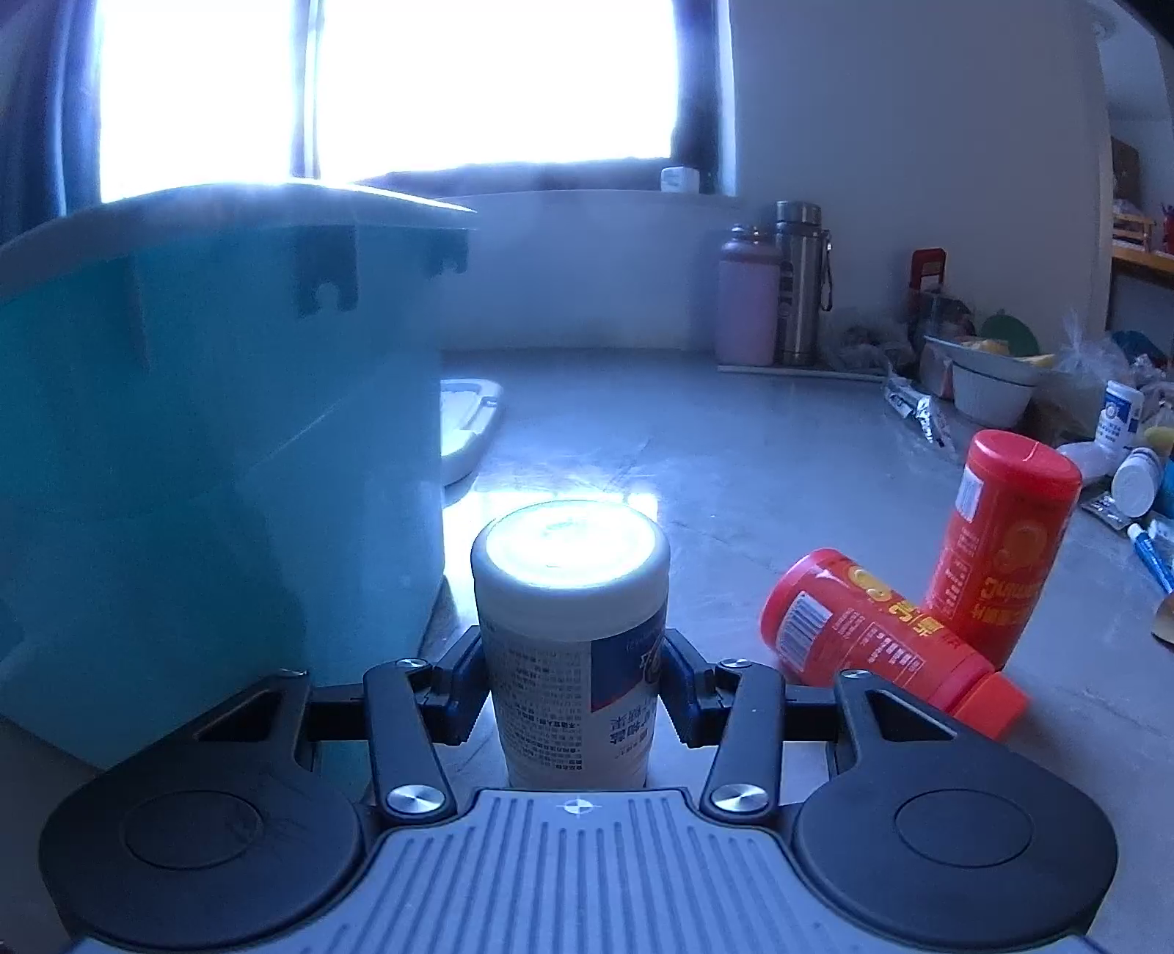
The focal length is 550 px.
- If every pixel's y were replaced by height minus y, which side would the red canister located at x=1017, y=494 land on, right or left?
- right
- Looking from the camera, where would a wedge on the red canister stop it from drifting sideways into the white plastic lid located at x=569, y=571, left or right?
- left
